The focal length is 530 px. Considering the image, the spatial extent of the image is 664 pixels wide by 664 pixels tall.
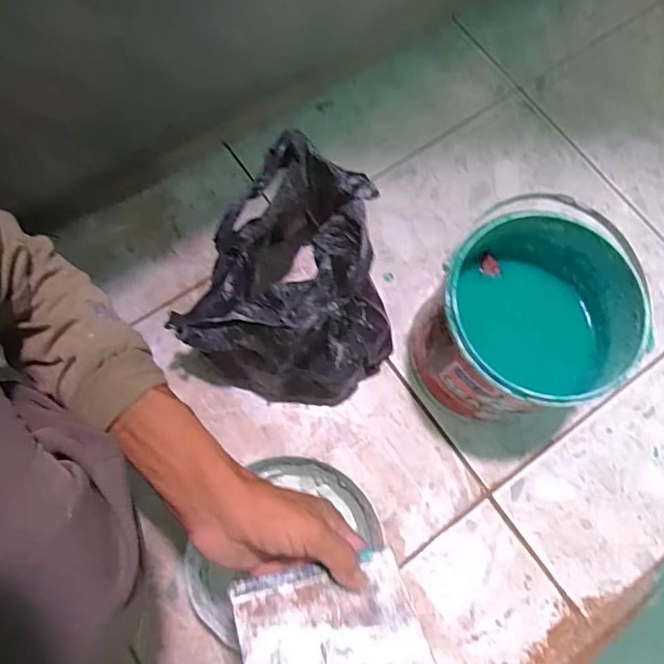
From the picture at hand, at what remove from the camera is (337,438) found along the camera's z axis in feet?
2.026

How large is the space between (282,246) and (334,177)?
150mm

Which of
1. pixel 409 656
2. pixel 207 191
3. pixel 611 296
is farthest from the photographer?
pixel 207 191

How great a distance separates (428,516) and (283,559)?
27.1 centimetres

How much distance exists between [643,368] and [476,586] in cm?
33.6

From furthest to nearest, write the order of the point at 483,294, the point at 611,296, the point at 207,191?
the point at 207,191
the point at 483,294
the point at 611,296

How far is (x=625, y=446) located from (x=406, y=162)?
452 mm

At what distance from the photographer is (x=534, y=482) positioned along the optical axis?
61.8 centimetres

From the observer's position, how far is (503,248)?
1.867 ft

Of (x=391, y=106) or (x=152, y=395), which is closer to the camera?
(x=152, y=395)

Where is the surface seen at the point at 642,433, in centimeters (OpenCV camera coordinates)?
(36.7, 12.1, 64.0)

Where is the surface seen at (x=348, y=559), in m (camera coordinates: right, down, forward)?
(0.011, 0.151, 0.353)

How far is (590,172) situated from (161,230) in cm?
58.5

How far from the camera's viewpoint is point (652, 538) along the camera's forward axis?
0.611 meters

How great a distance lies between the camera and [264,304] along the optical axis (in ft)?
1.615

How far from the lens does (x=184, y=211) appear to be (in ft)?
2.258

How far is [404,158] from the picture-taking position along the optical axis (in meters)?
0.738

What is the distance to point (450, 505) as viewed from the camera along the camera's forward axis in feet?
1.981

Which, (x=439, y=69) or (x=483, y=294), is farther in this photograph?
(x=439, y=69)

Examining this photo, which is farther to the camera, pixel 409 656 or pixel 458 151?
pixel 458 151

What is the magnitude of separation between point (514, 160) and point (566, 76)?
17.3 cm

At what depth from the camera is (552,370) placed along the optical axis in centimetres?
57.7

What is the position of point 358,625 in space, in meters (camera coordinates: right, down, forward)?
(0.017, 0.194, 0.353)
